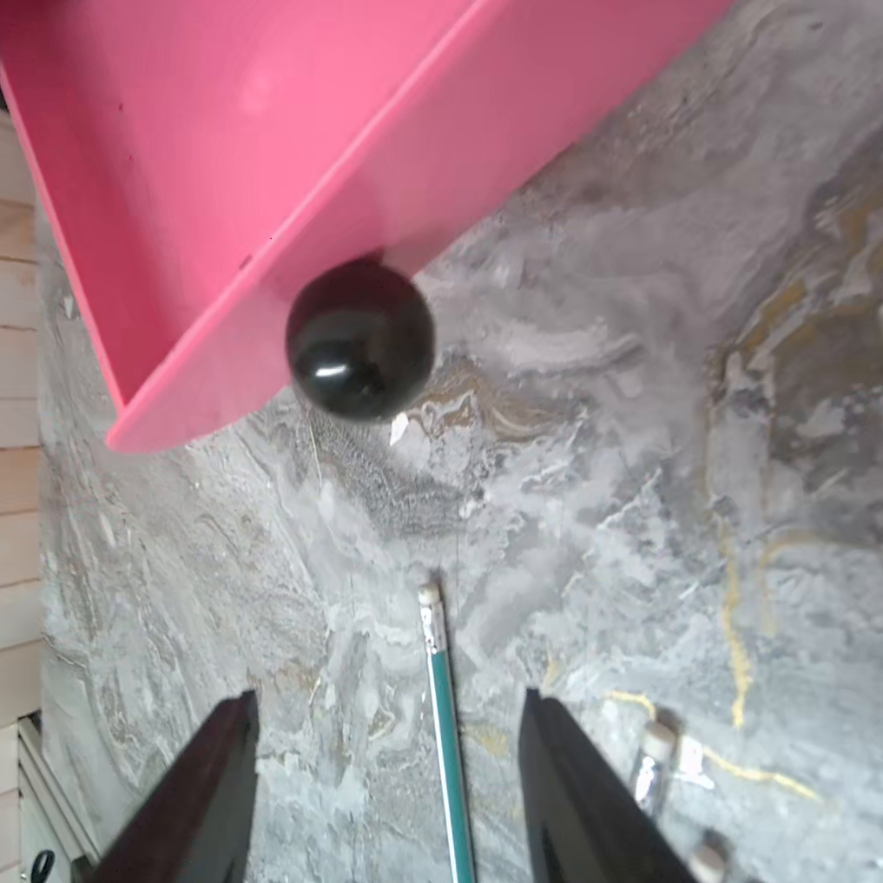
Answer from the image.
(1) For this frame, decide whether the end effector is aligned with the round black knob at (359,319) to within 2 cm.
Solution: no
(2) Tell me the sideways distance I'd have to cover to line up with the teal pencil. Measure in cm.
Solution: right: 2 cm
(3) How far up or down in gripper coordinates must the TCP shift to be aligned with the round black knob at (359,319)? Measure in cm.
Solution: up: 5 cm
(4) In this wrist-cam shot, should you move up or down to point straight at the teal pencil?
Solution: down
